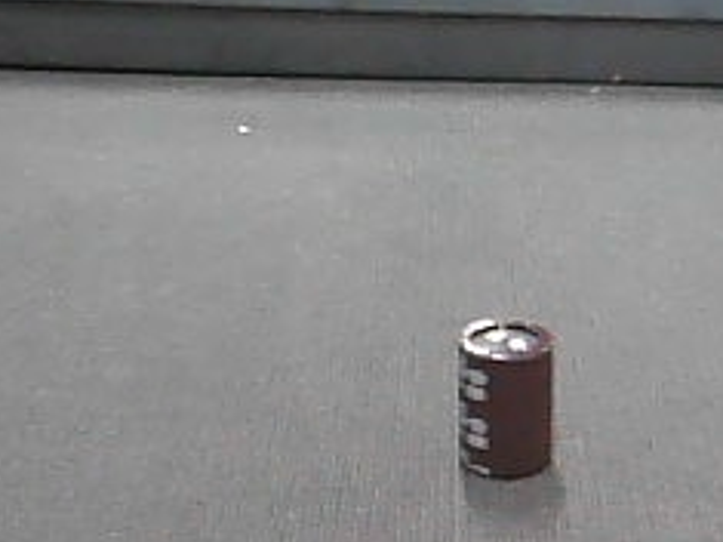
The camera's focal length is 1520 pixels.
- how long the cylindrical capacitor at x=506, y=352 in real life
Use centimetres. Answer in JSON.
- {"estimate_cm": 4.7}
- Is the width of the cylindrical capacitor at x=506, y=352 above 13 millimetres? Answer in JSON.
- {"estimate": true}
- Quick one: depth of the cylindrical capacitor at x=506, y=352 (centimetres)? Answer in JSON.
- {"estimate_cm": 44.6}
